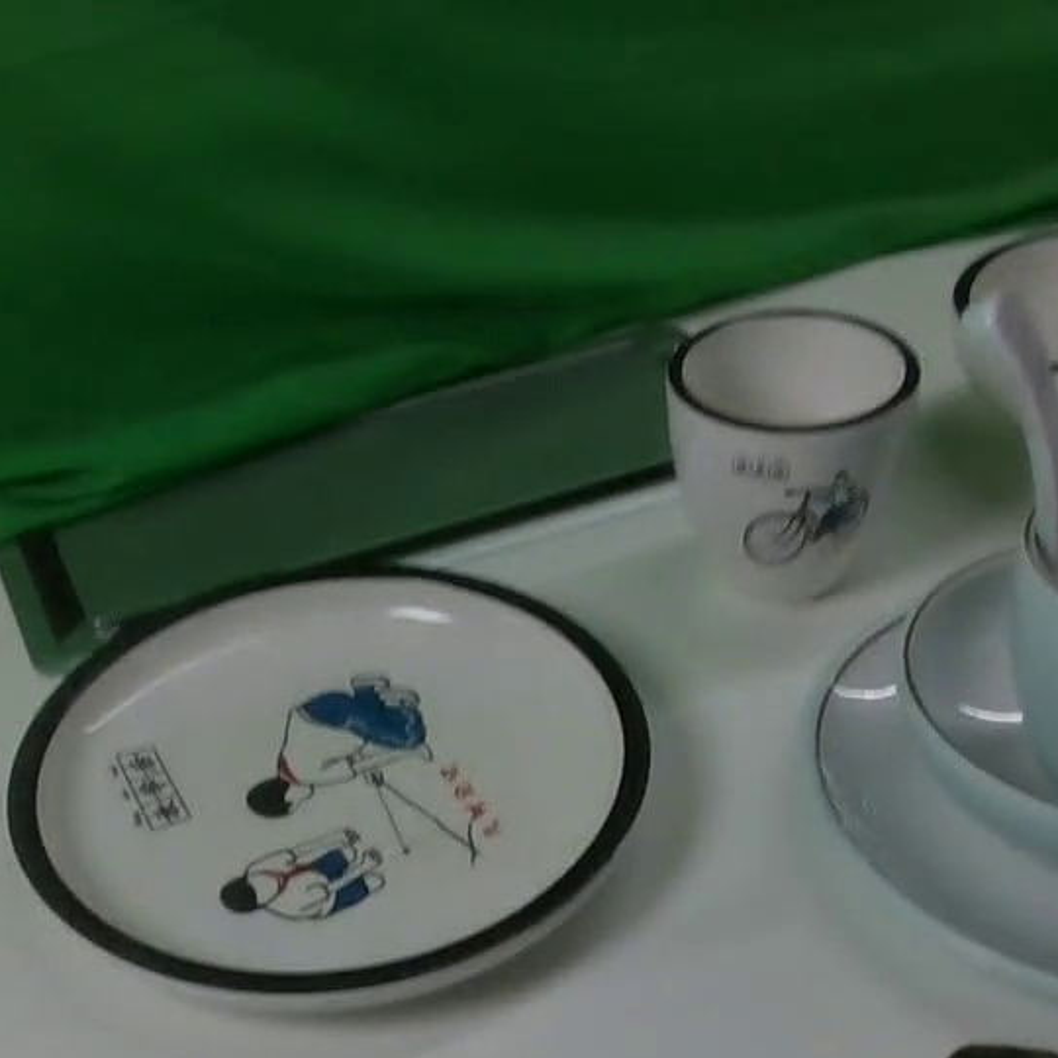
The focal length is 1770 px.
If a hook dragged the cup horizontally until it lined up with the picture's centre, would it move left or right? Left.
For the part of the cartoon plate at (336, 767) to be kept by the crop, which half of the frame should be trimmed off, right or left? Right.
Pulling the cup toward the side edge of the photo it's farthest from: left or right? Left.
